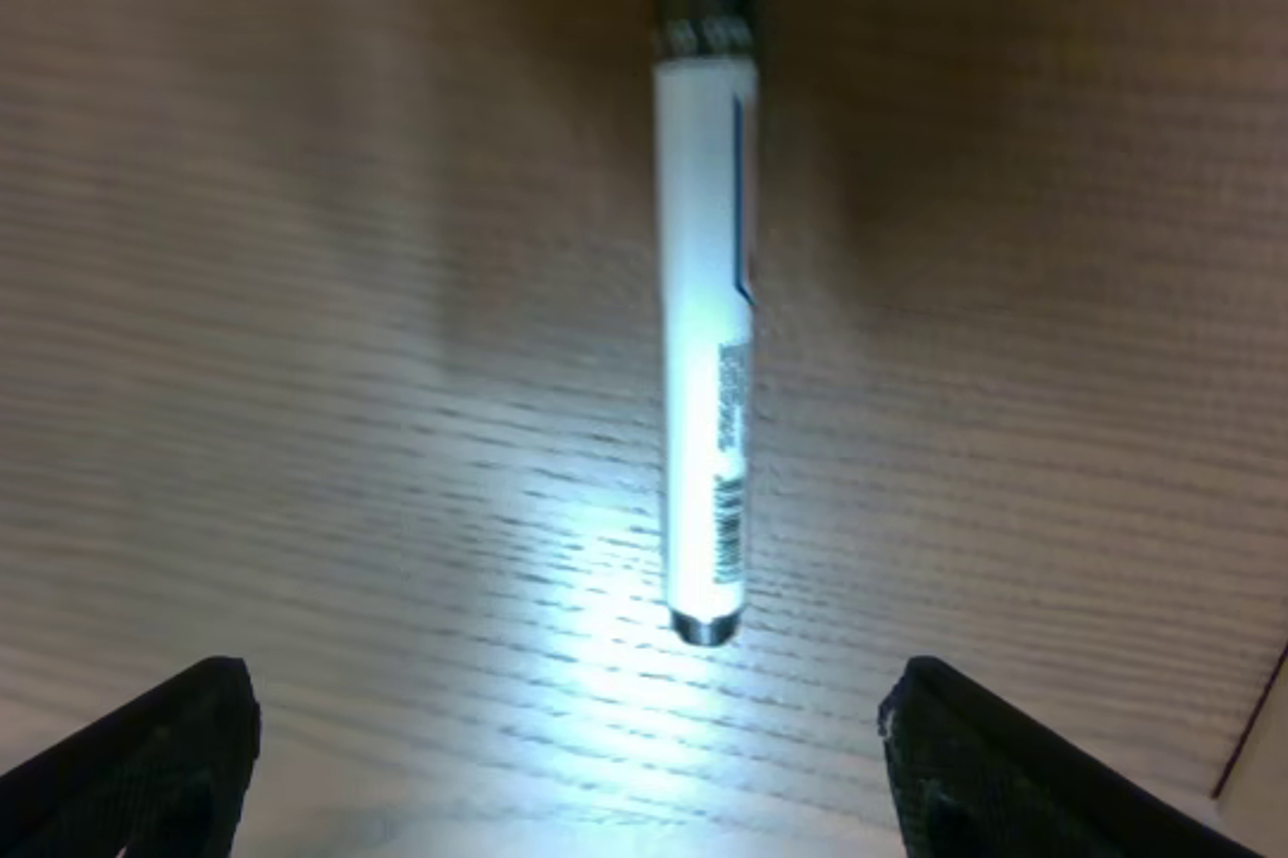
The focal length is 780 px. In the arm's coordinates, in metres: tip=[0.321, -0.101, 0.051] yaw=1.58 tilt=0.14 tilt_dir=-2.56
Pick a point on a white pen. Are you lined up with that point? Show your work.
White pen: at (704, 334)
Where the gripper would land: (577, 498)
Error right in the picture ≈ 0.020 m
Error up in the picture ≈ 0.037 m
Picture right, in the arm's axes = (cos(yaw), sin(yaw)) = (cos(1.58), sin(1.58)) = (-0.009, 1.000)
Picture up, in the arm's axes = (-sin(yaw), cos(yaw)) = (-1.000, -0.009)
Move = error right × picture right + error up × picture up = 0.020 × (-0.009, 1.000) + 0.037 × (-1.000, -0.009) = (-0.037, 0.020) m
Goal = tip + move = (0.321, -0.101) + (-0.037, 0.020) = (0.284, -0.081) m
Distance to move = √((-0.037)² + 0.020²) = 0.042 m
Lined up (within 0.02 m)? 0.042 ≥ 0.02, so no
